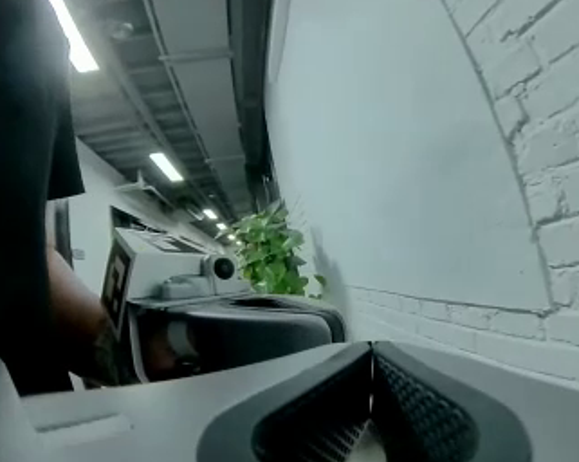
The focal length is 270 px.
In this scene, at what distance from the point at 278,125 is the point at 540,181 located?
221.8 cm

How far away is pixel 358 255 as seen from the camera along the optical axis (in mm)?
1006

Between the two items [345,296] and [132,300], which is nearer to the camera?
[132,300]

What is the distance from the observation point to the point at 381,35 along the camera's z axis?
52.7 cm

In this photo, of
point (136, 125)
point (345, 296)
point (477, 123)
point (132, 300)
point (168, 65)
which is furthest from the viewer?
point (136, 125)

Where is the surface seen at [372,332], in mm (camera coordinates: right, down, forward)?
(318, 422, 1045)

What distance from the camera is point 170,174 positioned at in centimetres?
420.0

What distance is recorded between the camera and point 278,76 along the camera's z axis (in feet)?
6.354

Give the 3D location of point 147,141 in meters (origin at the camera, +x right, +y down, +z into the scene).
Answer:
(-1.925, -1.121, 3.551)

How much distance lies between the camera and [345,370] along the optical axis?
8.9 centimetres

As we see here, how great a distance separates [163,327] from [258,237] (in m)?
1.325

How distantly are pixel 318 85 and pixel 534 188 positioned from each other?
0.994 meters

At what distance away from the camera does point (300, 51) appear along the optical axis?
1242mm

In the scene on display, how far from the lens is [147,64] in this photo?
2.306m

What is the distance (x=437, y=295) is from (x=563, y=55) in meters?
0.516

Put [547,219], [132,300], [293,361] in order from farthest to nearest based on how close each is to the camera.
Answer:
[547,219] → [132,300] → [293,361]

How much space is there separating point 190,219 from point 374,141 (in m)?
5.974

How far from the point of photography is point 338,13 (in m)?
0.732

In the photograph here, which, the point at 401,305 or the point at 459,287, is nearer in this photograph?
the point at 459,287

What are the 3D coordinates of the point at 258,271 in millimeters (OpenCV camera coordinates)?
(-150, 195, 1361)

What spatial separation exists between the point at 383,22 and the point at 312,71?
2.084 ft

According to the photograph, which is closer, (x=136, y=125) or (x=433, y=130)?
(x=433, y=130)

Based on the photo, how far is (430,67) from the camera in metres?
0.400
